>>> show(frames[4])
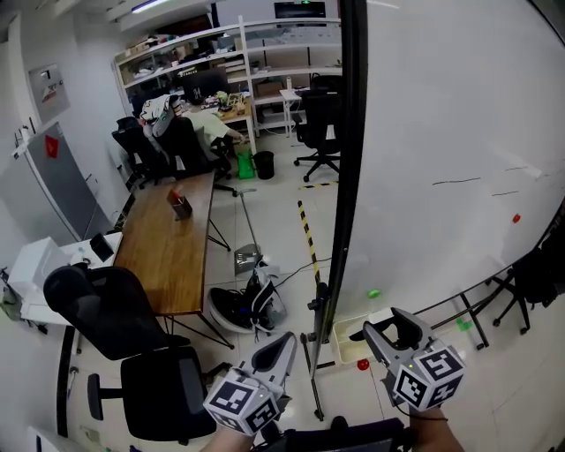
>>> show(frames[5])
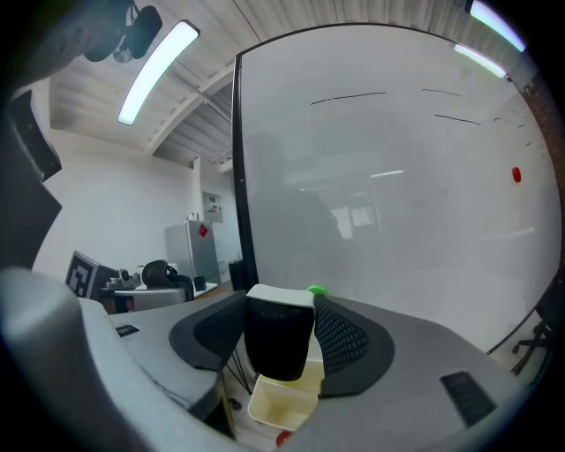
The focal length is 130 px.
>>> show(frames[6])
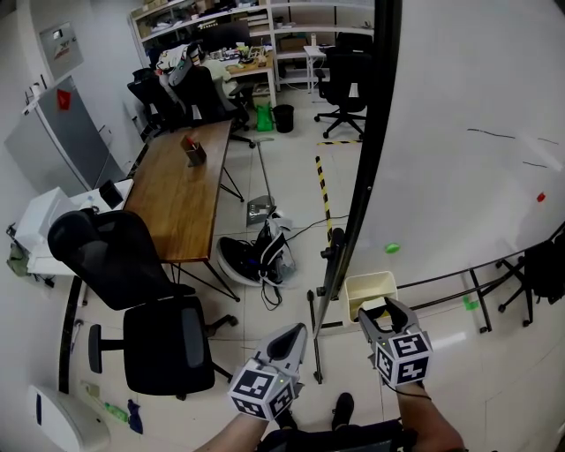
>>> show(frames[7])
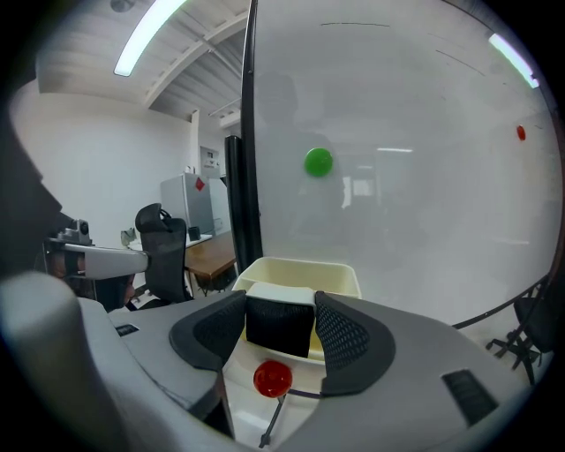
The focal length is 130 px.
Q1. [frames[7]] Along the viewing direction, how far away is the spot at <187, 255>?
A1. About 1051 millimetres

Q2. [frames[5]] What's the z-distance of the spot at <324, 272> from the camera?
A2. About 183 millimetres

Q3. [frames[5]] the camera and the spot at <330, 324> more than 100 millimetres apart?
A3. No

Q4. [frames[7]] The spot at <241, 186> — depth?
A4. About 241 millimetres

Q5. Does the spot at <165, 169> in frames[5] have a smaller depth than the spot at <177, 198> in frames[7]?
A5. No

